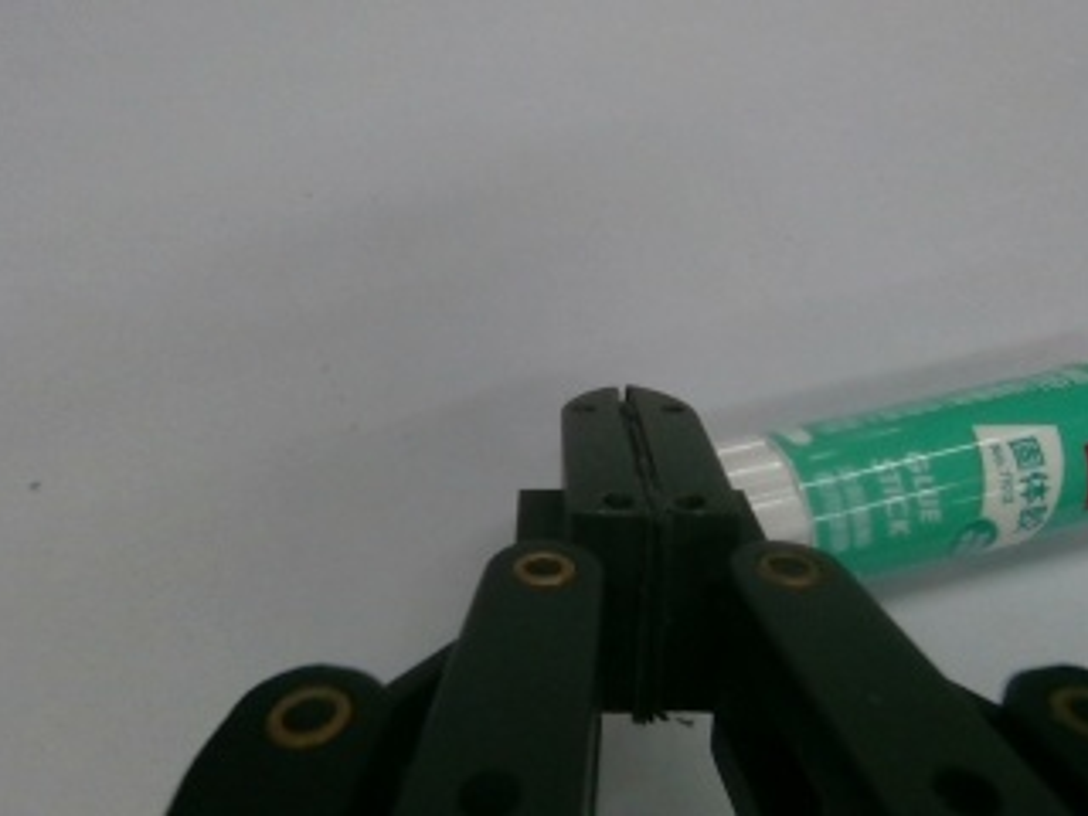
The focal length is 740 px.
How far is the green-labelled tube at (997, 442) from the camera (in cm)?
11.0
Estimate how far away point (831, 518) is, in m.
0.103
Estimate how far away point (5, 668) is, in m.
0.109
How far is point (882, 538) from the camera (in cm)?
10.4
